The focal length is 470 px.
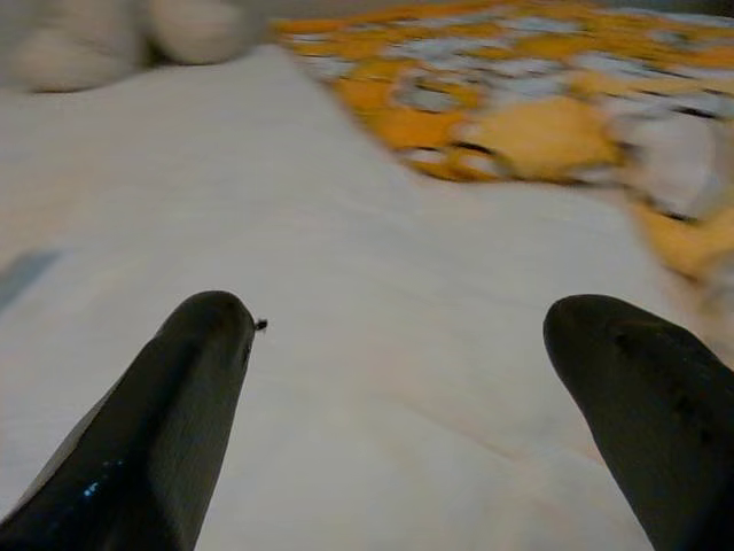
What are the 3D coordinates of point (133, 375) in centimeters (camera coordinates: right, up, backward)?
(-3.5, -1.5, -6.9)

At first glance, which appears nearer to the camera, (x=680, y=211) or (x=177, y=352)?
(x=177, y=352)

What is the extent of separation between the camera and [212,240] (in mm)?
430

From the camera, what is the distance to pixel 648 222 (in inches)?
14.84

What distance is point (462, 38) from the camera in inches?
35.92

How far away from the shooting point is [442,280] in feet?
1.165

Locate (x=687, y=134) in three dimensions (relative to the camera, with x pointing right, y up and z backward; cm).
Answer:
(26.7, 11.6, -38.6)

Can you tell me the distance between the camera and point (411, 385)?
0.922 ft

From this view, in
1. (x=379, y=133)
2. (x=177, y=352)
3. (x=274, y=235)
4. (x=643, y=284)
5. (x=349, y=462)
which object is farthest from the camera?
(x=379, y=133)

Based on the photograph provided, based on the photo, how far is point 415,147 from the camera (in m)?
0.513

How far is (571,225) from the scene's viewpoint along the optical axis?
39.5 cm

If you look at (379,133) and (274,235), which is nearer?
(274,235)

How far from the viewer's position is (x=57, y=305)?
0.375 m

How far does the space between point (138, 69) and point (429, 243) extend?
2.958 feet

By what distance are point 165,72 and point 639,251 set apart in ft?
3.143

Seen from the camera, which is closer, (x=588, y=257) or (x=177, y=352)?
(x=177, y=352)

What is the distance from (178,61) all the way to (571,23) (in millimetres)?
822

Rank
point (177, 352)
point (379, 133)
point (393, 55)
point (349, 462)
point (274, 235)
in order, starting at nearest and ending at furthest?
point (177, 352), point (349, 462), point (274, 235), point (379, 133), point (393, 55)

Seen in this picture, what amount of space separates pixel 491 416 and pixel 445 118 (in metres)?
0.391

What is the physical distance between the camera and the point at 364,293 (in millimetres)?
348

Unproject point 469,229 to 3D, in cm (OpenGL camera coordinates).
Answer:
(9.0, 3.9, -40.7)

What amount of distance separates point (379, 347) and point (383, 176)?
252 mm

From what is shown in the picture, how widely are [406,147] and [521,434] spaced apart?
13.82 inches
